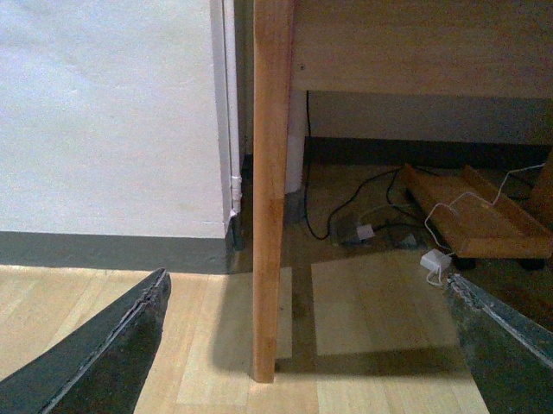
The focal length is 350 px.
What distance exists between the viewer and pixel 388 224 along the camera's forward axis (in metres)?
1.104

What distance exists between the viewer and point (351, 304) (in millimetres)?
811

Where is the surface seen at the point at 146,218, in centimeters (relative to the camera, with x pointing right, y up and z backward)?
(-30.2, -1.6, -80.4)

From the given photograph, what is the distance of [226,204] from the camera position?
0.815 meters

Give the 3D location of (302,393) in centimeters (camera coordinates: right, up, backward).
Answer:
(4.9, -32.9, -62.0)

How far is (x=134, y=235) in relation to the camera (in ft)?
2.728

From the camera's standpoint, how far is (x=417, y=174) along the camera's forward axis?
120.6cm

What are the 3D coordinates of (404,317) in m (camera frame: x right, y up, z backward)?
(0.292, -0.240, -0.778)

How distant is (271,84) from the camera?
0.358m

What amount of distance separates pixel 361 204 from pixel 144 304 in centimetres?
116.8

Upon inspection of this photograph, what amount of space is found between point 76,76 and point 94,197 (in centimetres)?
26.3

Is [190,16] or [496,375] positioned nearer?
[496,375]

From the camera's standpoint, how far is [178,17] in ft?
1.921

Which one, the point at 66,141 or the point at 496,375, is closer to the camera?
the point at 496,375

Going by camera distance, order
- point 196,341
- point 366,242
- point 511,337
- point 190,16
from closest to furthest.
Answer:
point 511,337 < point 190,16 < point 196,341 < point 366,242

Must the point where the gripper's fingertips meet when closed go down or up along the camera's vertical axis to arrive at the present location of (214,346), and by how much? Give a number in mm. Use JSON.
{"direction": "down", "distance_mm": 255}

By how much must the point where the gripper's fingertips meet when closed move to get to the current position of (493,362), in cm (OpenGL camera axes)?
(4.3, -1.5, 2.0)

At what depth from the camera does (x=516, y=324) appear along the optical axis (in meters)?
0.078

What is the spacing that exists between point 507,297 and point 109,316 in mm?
1041

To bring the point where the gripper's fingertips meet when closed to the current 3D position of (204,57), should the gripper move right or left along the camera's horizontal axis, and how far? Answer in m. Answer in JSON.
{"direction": "left", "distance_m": 0.139}

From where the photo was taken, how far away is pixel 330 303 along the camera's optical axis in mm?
811

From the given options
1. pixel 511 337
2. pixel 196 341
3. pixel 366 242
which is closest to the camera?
pixel 511 337

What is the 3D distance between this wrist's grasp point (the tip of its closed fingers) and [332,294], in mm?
767

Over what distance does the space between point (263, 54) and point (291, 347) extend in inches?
22.36

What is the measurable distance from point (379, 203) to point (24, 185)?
102.7 cm

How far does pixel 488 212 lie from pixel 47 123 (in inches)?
45.59
